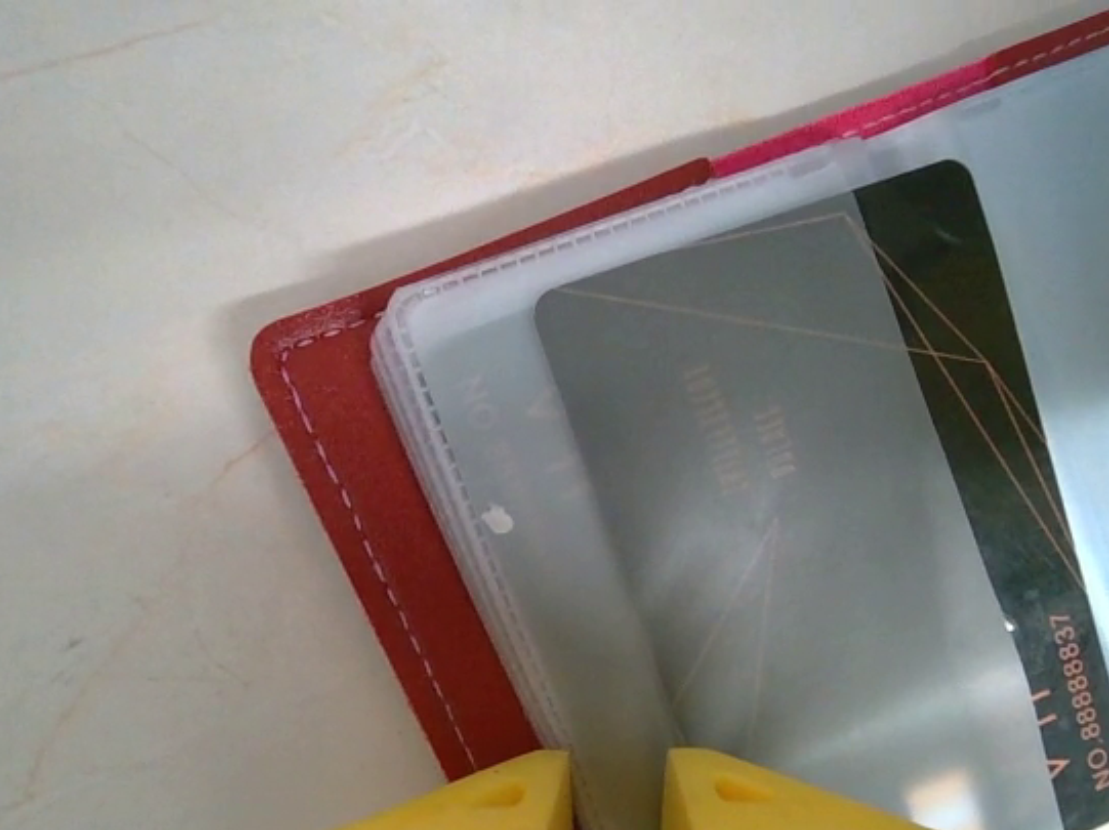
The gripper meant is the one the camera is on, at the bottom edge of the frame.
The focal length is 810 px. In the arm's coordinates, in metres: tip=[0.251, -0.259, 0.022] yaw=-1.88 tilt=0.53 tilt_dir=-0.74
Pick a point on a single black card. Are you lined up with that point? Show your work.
Single black card: at (964, 349)
Going straight down, the gripper lands at: (617, 788)
Error right in the picture ≈ 0.044 m
Error up in the picture ≈ 0.052 m
Picture right, in the arm's axes = (cos(yaw), sin(yaw)) = (cos(-1.88), sin(-1.88)) = (-0.304, -0.953)
Picture up, in the arm's axes = (-sin(yaw), cos(yaw)) = (0.953, -0.304)
Move = error right × picture right + error up × picture up = 0.044 × (-0.304, -0.953) + 0.052 × (0.953, -0.304) = (0.036, -0.058) m
New position = tip + move = (0.251, -0.259) + (0.036, -0.058) = (0.287, -0.317) m
Length of the move = √(0.036² + (-0.058)²) = 0.068 m
Lined up (within 0.02 m)? 0.068 ≥ 0.02, so no
